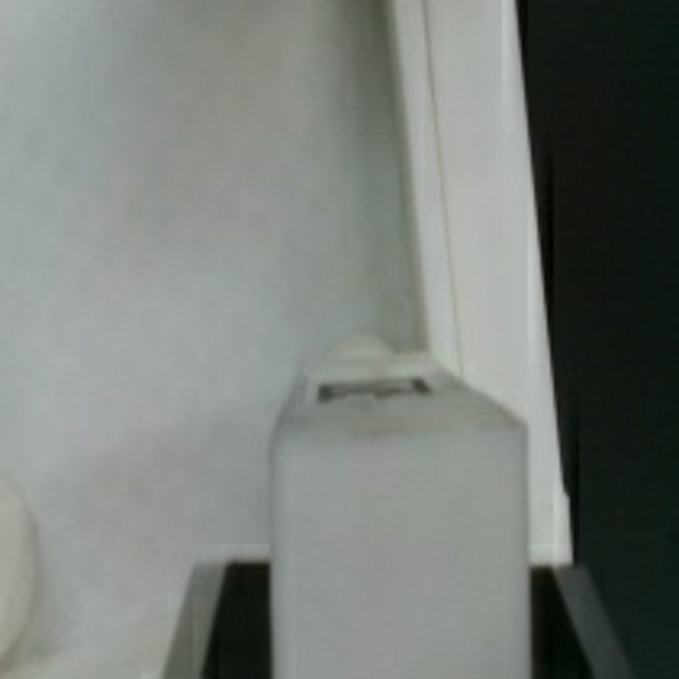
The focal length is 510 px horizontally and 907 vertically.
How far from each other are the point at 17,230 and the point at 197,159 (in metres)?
0.054

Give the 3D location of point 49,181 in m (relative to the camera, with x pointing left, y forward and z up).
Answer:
(0.083, 0.148, 0.025)

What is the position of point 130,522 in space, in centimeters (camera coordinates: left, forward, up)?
(6.1, 15.2, -3.0)

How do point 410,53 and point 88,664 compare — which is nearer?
point 410,53

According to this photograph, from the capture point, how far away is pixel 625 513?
146 mm

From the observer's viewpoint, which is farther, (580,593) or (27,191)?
(27,191)

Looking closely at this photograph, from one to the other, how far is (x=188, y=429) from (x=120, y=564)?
0.031 meters

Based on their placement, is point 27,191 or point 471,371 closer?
point 471,371

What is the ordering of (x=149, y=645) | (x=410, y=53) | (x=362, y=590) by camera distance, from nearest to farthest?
(x=362, y=590), (x=410, y=53), (x=149, y=645)

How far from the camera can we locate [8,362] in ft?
0.496

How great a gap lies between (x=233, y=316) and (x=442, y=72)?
7.0 cm

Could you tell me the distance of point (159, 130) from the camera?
0.146 m

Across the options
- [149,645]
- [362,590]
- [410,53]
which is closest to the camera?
[362,590]

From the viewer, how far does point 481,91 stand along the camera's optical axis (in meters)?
0.117

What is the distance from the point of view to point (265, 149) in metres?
0.145

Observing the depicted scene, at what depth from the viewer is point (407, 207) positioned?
0.142 m

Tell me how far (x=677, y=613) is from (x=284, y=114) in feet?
0.460

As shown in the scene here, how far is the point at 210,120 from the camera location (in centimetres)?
14.5

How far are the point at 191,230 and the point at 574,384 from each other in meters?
0.113

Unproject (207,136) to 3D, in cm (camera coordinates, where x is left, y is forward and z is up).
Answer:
(3.7, 14.6, 3.2)

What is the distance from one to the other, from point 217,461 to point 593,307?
11.1 centimetres

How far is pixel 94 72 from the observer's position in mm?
146

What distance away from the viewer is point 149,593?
0.153 metres
